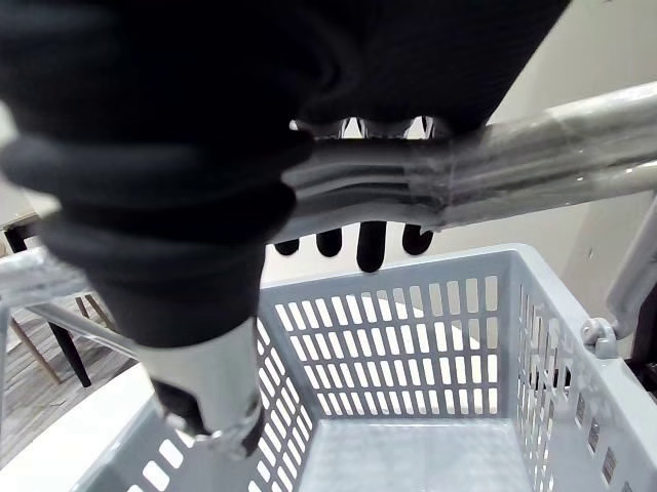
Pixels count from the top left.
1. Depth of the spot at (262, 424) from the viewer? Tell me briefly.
From where the picture was taken, the spot at (262, 424) is about 3.7 inches away.
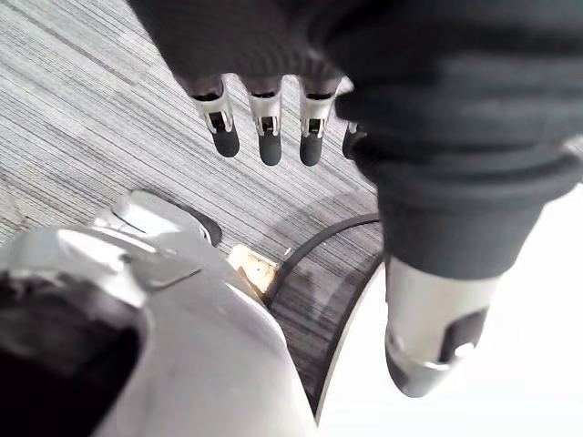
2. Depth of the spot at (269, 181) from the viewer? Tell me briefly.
From where the picture was taken, the spot at (269, 181) is about 25.5 inches away.
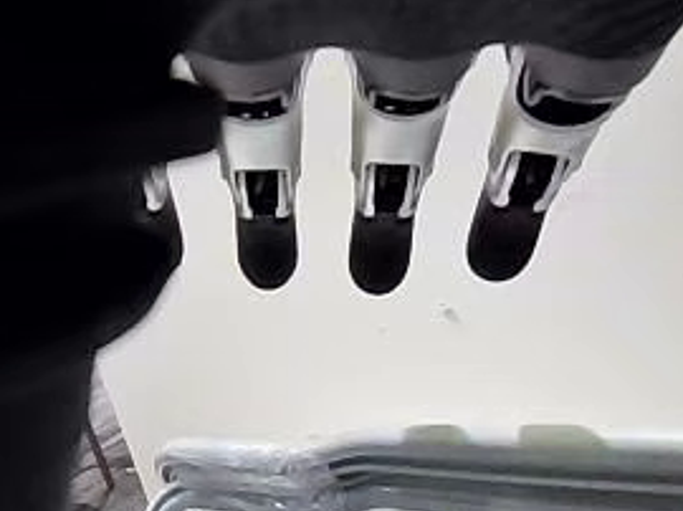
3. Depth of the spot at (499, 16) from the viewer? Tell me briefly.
From where the picture was taken, the spot at (499, 16) is about 3.7 inches away.
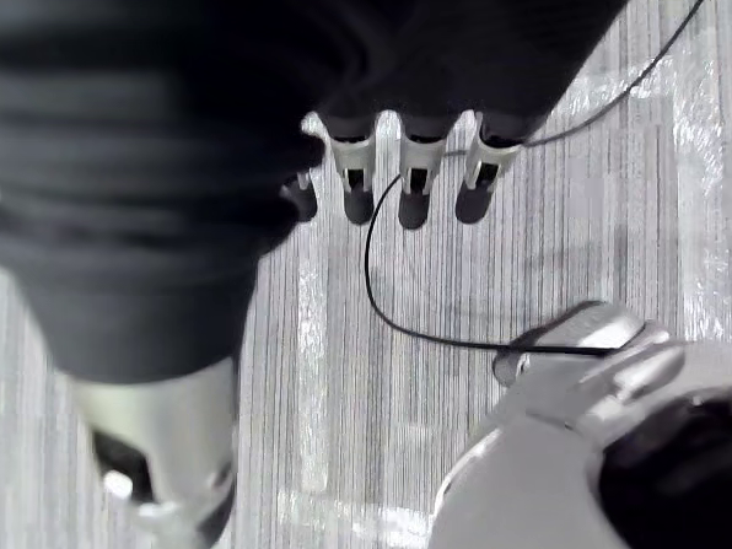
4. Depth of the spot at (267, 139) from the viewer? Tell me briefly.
From where the picture was taken, the spot at (267, 139) is about 2.2 inches away.
